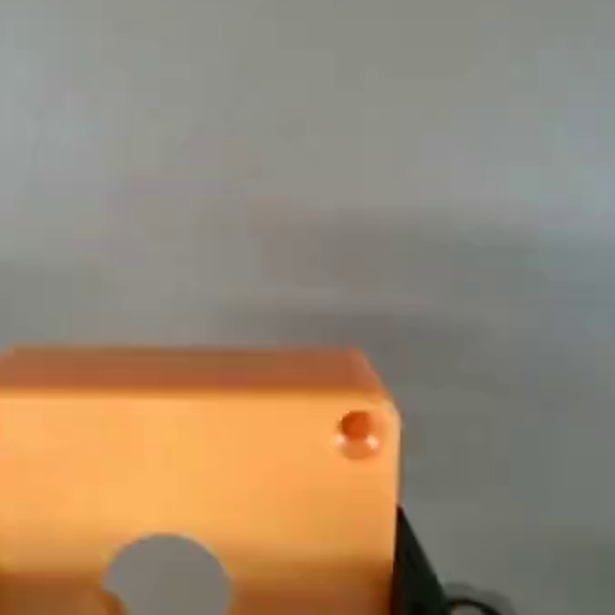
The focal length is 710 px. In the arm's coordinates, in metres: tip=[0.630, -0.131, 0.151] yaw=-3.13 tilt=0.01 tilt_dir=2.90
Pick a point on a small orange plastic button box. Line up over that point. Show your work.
Small orange plastic button box: at (82, 453)
Spot straight below the gripper: (184, 521)
Offset right in the image ≈ -0.014 m
Offset up in the image ≈ 0.030 m
Image right, in the arm's axes = (cos(yaw), sin(yaw)) = (cos(-3.13), sin(-3.13)) = (-1.000, -0.012)
Image up, in the arm's axes = (-sin(yaw), cos(yaw)) = (0.012, -1.000)
Move = offset right × image right + offset up × image up = -0.014 × (-1.000, -0.012) + 0.030 × (0.012, -1.000) = (0.014, -0.030) m
Target = tip + move = (0.630, -0.131) + (0.014, -0.030) = (0.644, -0.161) m
Length of the move = √(0.014² + (-0.030)²) = 0.033 m
Lined up before the move (within 0.02 m)? 0.033 ≥ 0.02, so no
